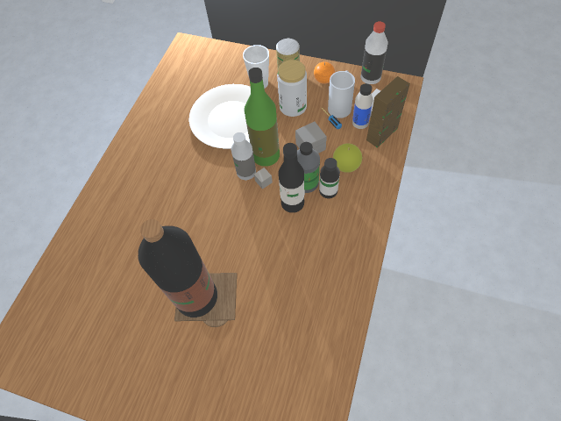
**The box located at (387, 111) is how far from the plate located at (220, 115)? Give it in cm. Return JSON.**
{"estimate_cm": 48}

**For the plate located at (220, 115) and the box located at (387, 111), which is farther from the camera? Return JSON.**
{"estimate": "plate"}

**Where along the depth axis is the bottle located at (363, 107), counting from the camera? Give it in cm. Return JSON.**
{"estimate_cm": 118}

